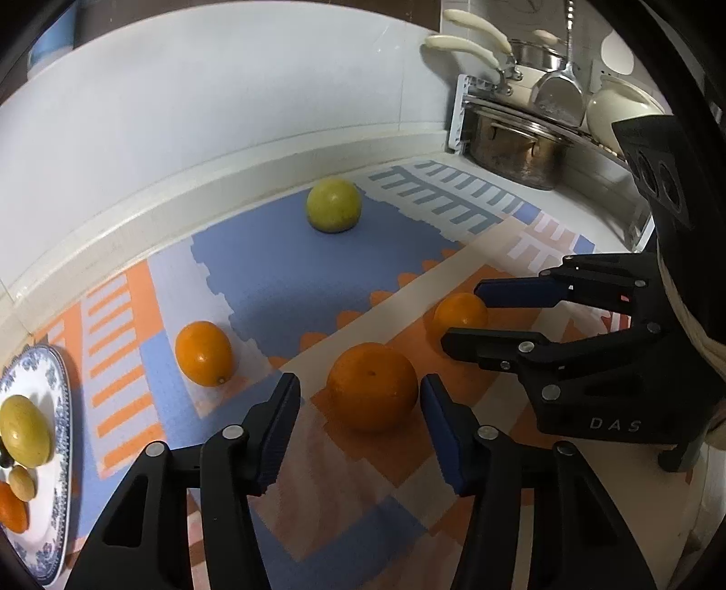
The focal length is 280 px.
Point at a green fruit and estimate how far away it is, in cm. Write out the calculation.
Position in the image: (335, 211)
Edges: (305, 205), (362, 205)
Apparent size = 362 - 305 = 57 px
Physical size ~ 4.8 cm
Depth = focal length * physical size / apparent size = 280 * 4.8 / 57 = 23.6 cm
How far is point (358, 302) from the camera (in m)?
0.181
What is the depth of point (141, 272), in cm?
19.5
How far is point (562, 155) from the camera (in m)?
0.339
